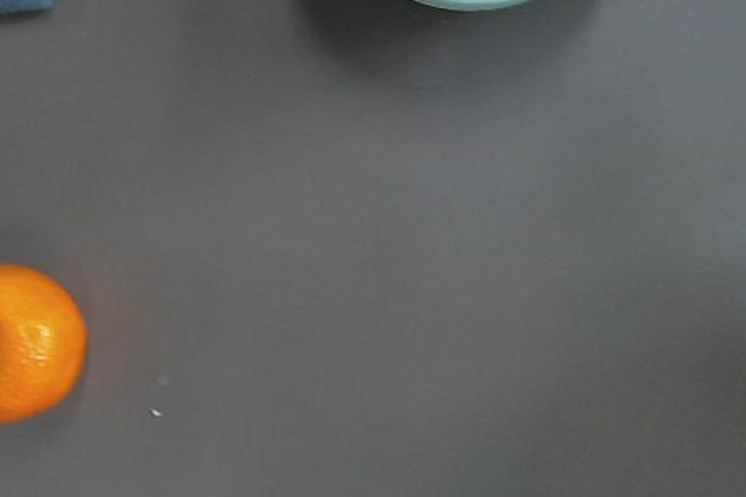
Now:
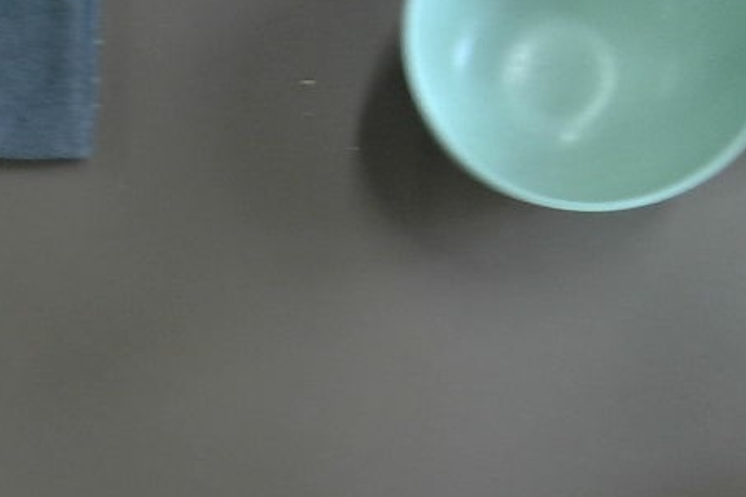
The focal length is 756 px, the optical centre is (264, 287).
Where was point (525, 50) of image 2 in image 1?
out of view
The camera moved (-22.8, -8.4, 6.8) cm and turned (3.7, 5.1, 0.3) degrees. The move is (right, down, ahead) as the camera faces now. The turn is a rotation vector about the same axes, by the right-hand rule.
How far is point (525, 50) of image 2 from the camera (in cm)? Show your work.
Match in image 1: out of view, so can't triangulate
Depth by eye ≈ 32.2 cm
